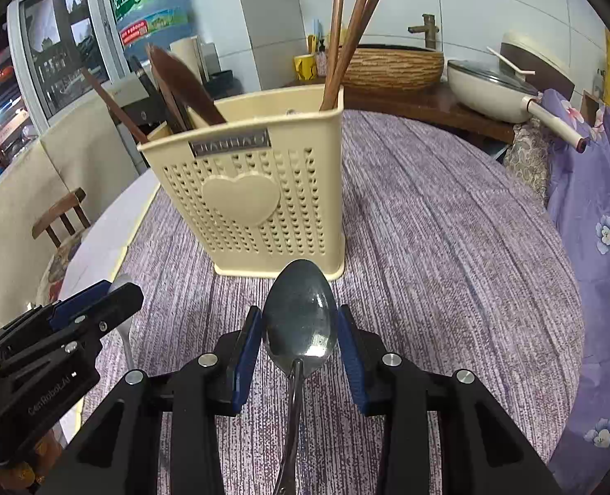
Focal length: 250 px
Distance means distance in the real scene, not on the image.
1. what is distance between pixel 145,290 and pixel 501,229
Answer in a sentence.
My estimate is 44 centimeters.
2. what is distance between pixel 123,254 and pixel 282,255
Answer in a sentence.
My estimate is 26 centimeters.
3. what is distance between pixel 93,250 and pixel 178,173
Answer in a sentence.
My estimate is 32 centimeters.
